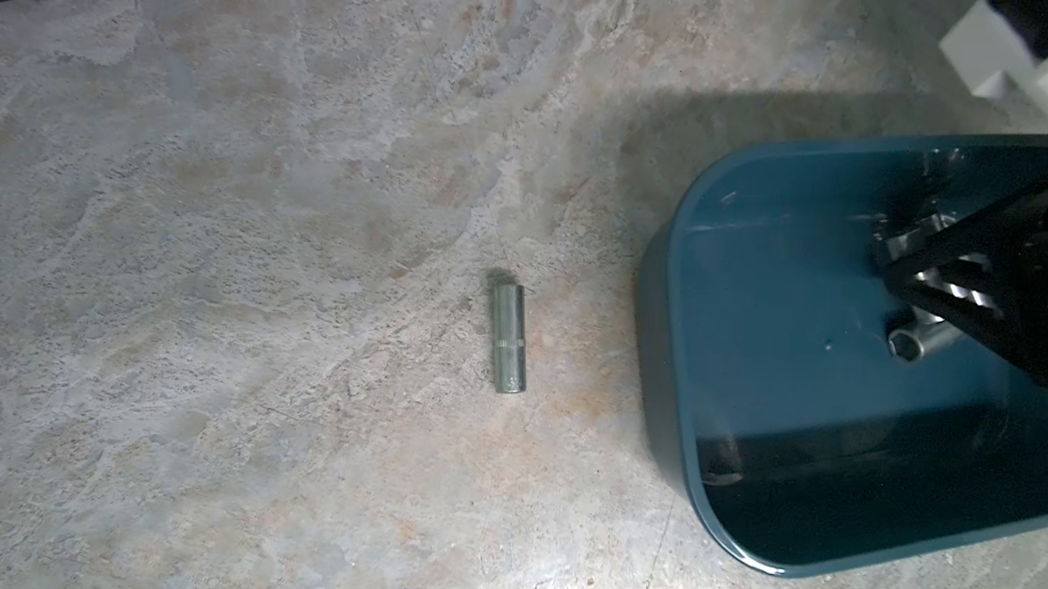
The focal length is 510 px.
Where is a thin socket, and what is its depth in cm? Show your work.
Pixel: (508, 297)
Edge pixels: (507, 284), (510, 392)
Size in pixels = √((510 − 507)² + (392 − 284)²) = 108 px
Real size ≈ 4.7 cm
Depth = focal length × real size ÷ size in pixels = 510 × 4.7 ÷ 108 = 22.2 cm
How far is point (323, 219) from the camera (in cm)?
23.4
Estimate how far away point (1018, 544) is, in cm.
30.0
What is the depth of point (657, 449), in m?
0.25
